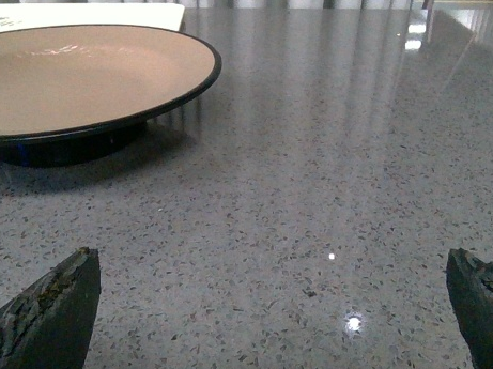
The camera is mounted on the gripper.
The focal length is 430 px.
Which side of the fingers is the plate located at 50,82 on, and how far over? left: 15 cm
How far does the hand have to reach forward to get level with the plate located at 50,82? 24 cm
